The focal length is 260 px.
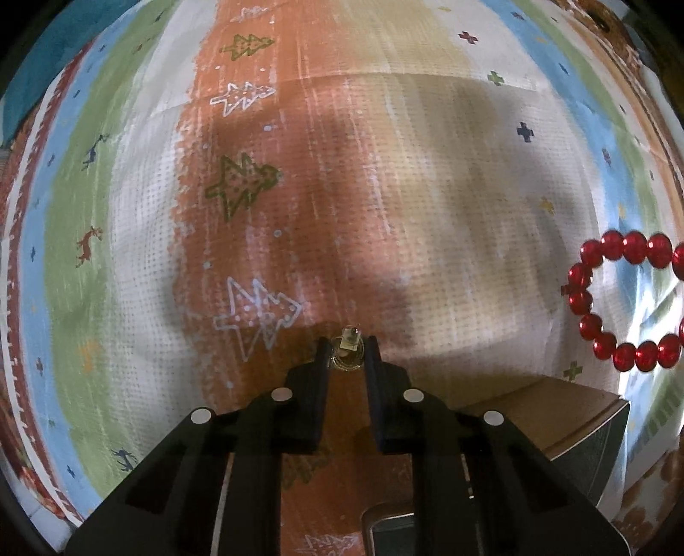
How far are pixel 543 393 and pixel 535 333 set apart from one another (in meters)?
0.037

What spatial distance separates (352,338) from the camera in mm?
116

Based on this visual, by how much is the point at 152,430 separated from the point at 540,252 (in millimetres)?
260

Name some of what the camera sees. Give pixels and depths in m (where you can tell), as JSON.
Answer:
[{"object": "mirror lid", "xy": [569, 428]}, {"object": "striped cloth", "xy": [385, 193], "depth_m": 0.127}, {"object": "clear stone", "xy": [349, 352]}]

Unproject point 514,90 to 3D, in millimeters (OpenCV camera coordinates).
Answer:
(134, -154, 135)

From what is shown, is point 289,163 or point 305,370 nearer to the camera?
point 305,370

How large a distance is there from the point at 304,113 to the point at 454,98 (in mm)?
100

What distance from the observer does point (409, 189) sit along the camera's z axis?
128mm

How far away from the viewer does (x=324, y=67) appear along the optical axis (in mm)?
130

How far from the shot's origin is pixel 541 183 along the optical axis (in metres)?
0.131

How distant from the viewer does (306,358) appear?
11.7 cm

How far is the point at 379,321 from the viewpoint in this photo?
4.79 inches

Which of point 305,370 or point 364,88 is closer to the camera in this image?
point 305,370

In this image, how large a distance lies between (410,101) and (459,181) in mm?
60

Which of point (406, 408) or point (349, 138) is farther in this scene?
point (349, 138)

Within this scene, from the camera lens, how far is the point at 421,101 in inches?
5.19

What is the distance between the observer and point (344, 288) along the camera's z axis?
0.121 m

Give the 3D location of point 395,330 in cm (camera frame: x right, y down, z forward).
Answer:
(2.3, 2.3, 12.2)
